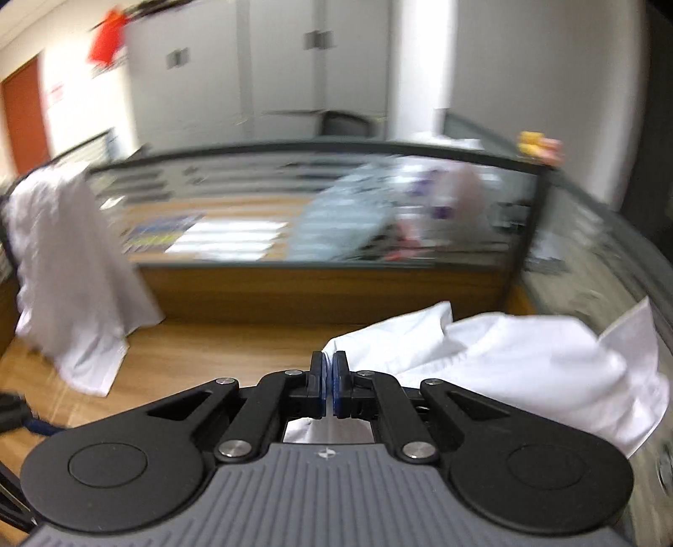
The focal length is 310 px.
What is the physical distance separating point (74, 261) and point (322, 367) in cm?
55.4

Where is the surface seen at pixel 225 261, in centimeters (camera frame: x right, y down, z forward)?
(-19.1, -4.4, 49.7)

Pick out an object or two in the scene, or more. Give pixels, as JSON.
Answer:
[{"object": "white shirt", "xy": [526, 366]}]

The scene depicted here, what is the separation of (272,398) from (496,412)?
0.195 feet

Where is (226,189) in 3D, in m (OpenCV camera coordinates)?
(-0.168, -0.147, 0.427)

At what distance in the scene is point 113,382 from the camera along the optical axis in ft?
1.425

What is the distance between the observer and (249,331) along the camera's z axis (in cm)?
55.7

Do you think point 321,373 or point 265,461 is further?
point 321,373

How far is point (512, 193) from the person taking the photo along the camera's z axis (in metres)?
0.451

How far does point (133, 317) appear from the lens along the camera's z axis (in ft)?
1.693

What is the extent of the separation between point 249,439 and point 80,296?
0.595m

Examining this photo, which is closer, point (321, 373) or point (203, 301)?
point (321, 373)

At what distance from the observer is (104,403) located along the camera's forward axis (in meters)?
0.403

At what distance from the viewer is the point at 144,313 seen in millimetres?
521

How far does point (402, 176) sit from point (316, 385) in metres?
0.409

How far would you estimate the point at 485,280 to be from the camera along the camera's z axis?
54.7 centimetres

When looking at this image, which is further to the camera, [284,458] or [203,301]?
[203,301]

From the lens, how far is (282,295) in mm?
542
